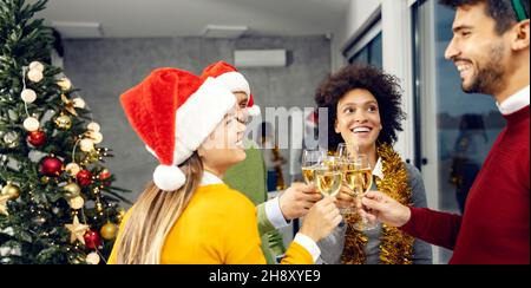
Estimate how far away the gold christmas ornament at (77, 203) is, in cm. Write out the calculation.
Edge pixels: (67, 202), (84, 202)
Real size ≈ 7.5 cm
Size in pixels = 84 - 67 = 17 px
Focal length ≈ 480 px
Distance from the camera = focal length · real size / size in pixels = 480 · 7.5 / 17 = 211.8 cm
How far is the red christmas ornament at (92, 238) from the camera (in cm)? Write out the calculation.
Edge pixels: (92, 229), (92, 249)
Real size ≈ 9.3 cm
Size in pixels = 249 - 229 = 20 px
Distance from the camera = focal length · real size / size in pixels = 480 · 9.3 / 20 = 223.2 cm
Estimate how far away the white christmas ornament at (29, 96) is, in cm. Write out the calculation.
Edge pixels: (20, 95), (36, 95)
Real size ≈ 7.1 cm
Size in pixels = 36 - 20 = 16 px
Distance from the camera = focal length · real size / size in pixels = 480 · 7.1 / 16 = 213.0 cm
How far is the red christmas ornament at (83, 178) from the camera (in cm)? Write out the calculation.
Edge pixels: (84, 168), (84, 186)
Real size ≈ 8.0 cm
Size in pixels = 186 - 168 = 18 px
Distance from the camera = focal length · real size / size in pixels = 480 · 8.0 / 18 = 213.3 cm
